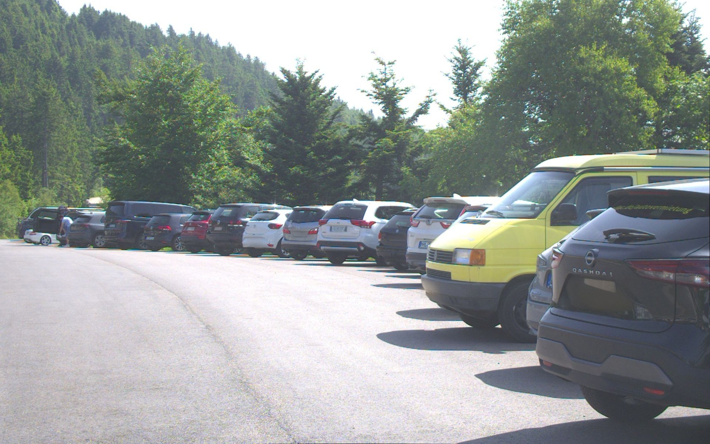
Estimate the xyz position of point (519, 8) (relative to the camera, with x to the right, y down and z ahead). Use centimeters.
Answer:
(470, -583, 3565)

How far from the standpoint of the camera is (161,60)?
5919cm

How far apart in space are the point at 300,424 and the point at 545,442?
161cm

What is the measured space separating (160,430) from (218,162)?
50615 millimetres

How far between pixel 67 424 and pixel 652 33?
28.5 metres

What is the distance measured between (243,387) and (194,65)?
50.9m

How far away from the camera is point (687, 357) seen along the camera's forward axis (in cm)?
662

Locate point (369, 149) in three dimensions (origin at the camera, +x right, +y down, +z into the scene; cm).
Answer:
(72, -279, 5255)

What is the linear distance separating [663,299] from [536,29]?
1159 inches

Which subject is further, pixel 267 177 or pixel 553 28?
pixel 267 177

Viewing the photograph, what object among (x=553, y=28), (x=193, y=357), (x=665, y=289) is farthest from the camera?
(x=553, y=28)

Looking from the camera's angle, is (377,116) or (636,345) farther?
(377,116)

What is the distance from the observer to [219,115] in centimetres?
5961

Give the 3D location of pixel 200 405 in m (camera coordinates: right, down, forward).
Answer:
(-1.09, 1.33, 9.07)

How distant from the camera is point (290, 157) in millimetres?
51863

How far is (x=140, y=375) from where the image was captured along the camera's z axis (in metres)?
10.5

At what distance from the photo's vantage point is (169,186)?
59171 millimetres

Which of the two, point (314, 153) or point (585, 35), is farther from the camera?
point (314, 153)

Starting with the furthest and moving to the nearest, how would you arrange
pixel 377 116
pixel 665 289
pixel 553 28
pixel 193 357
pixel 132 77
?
pixel 132 77 → pixel 377 116 → pixel 553 28 → pixel 193 357 → pixel 665 289

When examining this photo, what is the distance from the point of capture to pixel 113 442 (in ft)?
25.4

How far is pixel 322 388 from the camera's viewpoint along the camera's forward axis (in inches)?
390

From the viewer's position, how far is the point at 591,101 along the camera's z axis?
33372 mm

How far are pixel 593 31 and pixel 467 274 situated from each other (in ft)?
75.1
